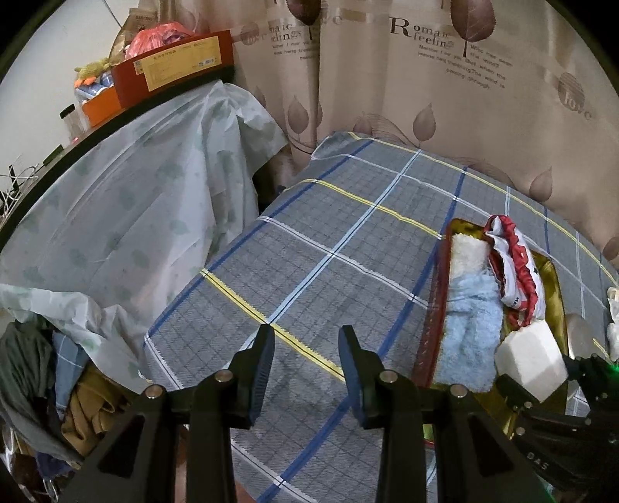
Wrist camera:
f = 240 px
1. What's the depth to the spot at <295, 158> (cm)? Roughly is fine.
54 cm
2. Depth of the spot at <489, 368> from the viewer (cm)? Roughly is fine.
14 cm
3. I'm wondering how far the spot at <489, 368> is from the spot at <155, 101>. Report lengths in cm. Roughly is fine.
75 cm
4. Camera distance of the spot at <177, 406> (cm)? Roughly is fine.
6 cm
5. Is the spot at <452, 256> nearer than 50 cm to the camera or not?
Yes
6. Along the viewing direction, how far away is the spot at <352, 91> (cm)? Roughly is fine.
38 cm
